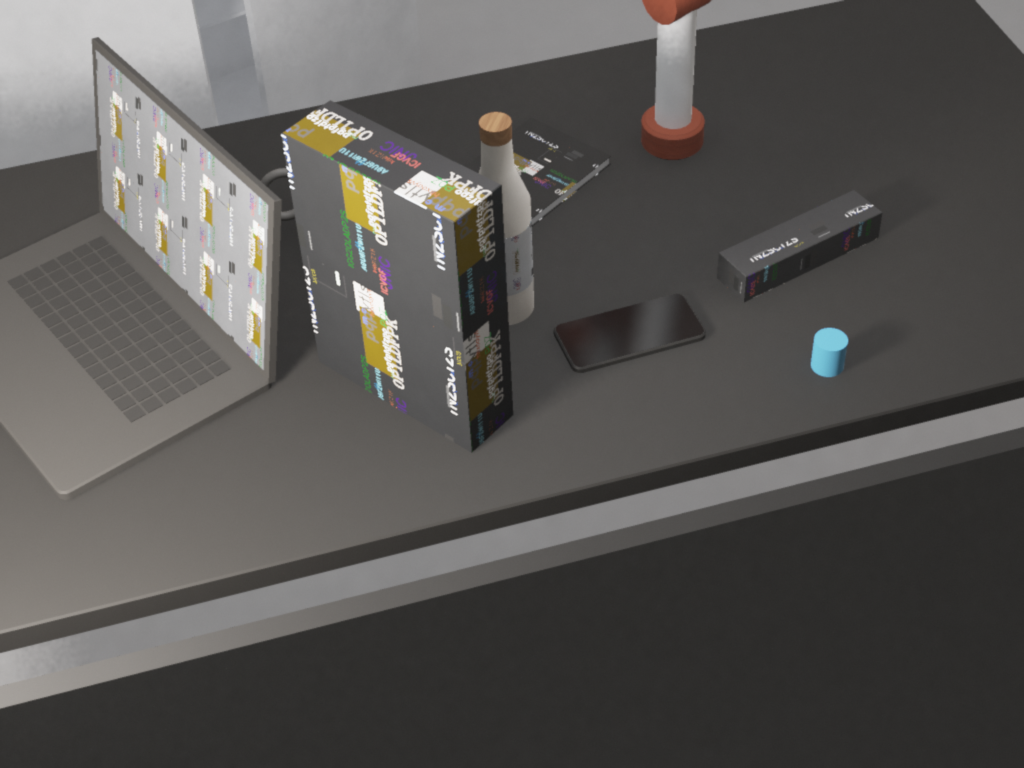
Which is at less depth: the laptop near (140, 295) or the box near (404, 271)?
box
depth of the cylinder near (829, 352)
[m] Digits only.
1.59
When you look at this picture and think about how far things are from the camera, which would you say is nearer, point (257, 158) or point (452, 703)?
point (452, 703)
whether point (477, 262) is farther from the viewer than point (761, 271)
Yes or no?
no
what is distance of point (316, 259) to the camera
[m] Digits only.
1.54
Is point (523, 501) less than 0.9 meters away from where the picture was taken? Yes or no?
no
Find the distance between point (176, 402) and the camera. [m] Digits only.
1.60
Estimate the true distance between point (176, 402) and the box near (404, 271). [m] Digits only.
0.30
